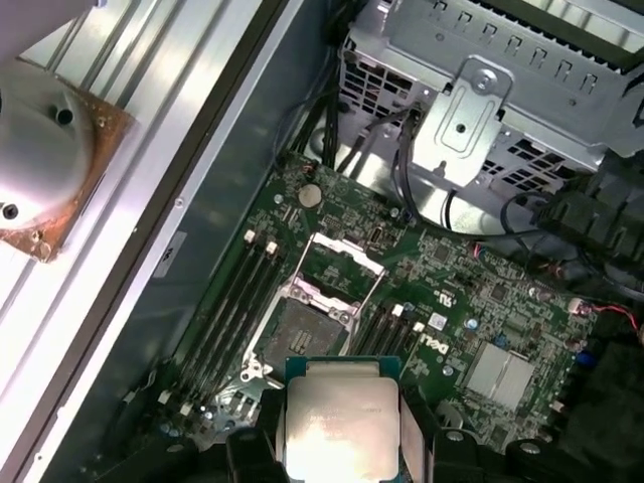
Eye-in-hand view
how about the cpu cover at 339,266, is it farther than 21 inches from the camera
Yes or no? no
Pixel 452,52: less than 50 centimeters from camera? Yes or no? yes
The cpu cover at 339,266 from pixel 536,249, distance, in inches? 6.5 inches
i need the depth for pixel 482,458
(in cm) 10.6 centimeters
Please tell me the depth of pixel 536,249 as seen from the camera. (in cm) 33.3 centimeters
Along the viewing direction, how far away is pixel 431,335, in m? 0.336 meters
